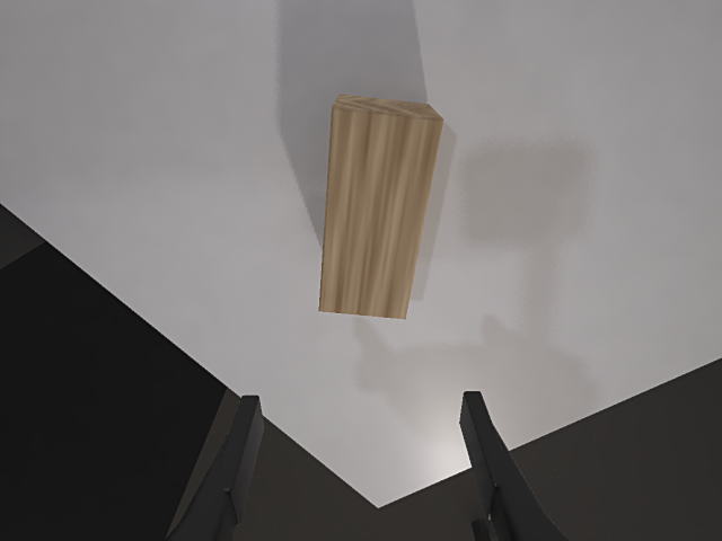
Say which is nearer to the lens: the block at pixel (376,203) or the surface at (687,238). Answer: block at pixel (376,203)
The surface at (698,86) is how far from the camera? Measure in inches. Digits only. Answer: 7.3
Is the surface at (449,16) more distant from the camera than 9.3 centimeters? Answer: Yes.
